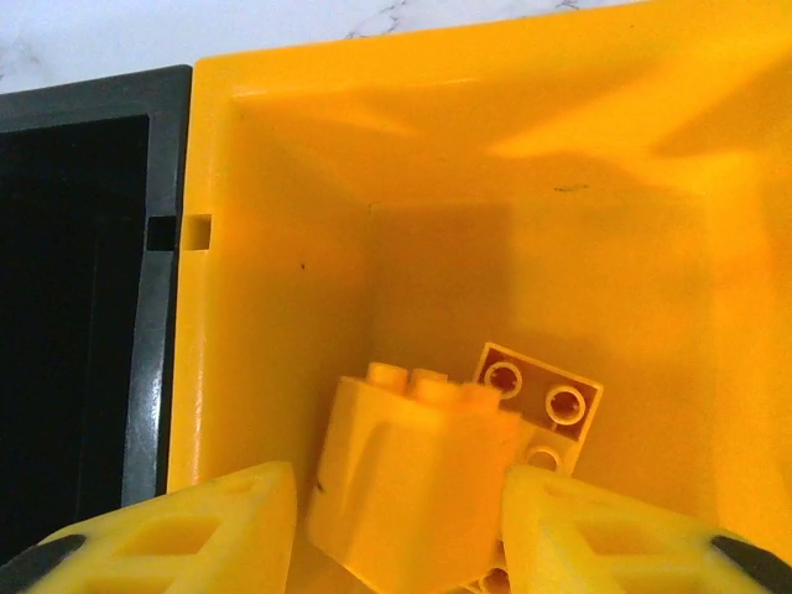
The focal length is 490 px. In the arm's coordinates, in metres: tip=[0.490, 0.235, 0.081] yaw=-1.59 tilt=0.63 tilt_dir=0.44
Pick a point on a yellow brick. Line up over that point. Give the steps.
Yellow brick: at (407, 458)
Where the gripper would land: (407, 482)
Offset right in the picture ≈ 0.000 m
Offset up in the picture ≈ 0.005 m
Picture right, in the arm's axes = (cos(yaw), sin(yaw)) = (cos(-1.59), sin(-1.59)) = (-0.019, -1.000)
Picture up, in the arm's axes = (-sin(yaw), cos(yaw)) = (1.000, -0.019)
Move = offset right · picture right + offset up · picture up = 0.000 · (-0.019, -1.000) + 0.005 · (1.000, -0.019) = (0.005, 0.000) m
New position = tip + move = (0.490, 0.235) + (0.005, 0.000) = (0.495, 0.235) m
Distance to move = √(0.005² + 0.000²) = 0.005 m
Already lined up (within 0.02 m)? 0.005 < 0.02, so yes
